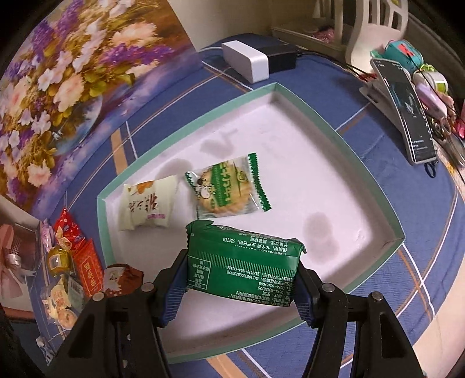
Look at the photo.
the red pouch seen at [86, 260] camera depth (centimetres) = 20.0
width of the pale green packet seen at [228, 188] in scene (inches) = 2.4
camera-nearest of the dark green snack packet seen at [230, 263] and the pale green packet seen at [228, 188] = dark green snack packet
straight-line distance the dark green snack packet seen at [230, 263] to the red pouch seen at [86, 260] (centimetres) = 26.2
